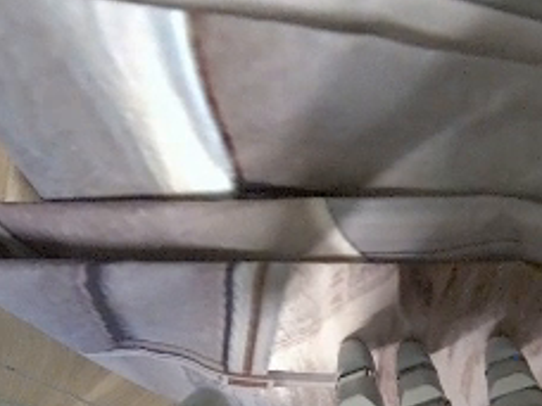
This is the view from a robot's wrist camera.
**Find the depth of point (x=8, y=248).
Options: 25.5cm | 36.9cm | 53.5cm**
25.5cm

**Please report the distance between the lens and point (x=421, y=1).
Options: 12.5cm | 82.8cm | 44.1cm | 23.5cm**
12.5cm

**I want to know how far point (x=350, y=13) is from the camera.
Options: 27.2cm | 113.9cm | 55.6cm | 13.3cm**
13.3cm

**So how far is point (x=338, y=134) from point (x=350, y=13)?
Options: 3.5cm | 1.7cm**
3.5cm

**Depth reading at point (x=481, y=143)?
Options: 22.8cm | 9.6cm | 14.8cm | 6.3cm**
14.8cm

**please estimate depth for point (x=338, y=134)
Options: 10.8cm | 15.9cm | 34.5cm | 23.4cm**
15.9cm

**Range to point (x=248, y=36)?
Options: 13.9cm | 7.2cm**
13.9cm

**Is the separation between point (x=203, y=70) and the camera under 10cm?
Options: No | Yes**
No

